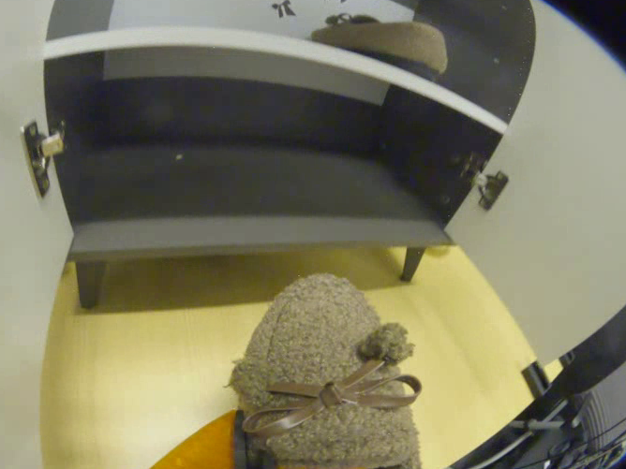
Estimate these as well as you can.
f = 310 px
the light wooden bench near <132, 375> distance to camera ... 28 cm
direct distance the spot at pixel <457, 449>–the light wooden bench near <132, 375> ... 51 cm
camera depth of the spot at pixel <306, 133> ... 56 cm
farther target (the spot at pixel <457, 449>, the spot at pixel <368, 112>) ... the spot at pixel <368, 112>
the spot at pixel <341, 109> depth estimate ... 55 cm
